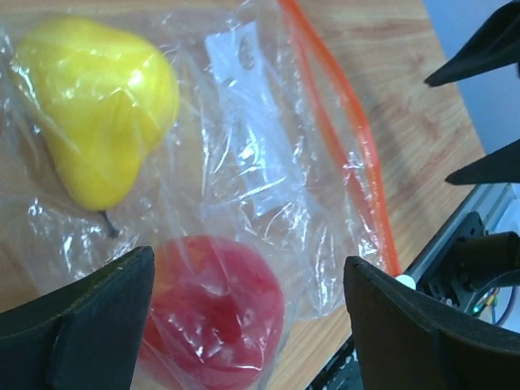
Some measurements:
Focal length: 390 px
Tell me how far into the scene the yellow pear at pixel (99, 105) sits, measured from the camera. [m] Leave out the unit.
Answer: 0.167
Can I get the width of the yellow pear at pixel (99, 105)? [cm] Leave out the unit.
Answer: 6.8
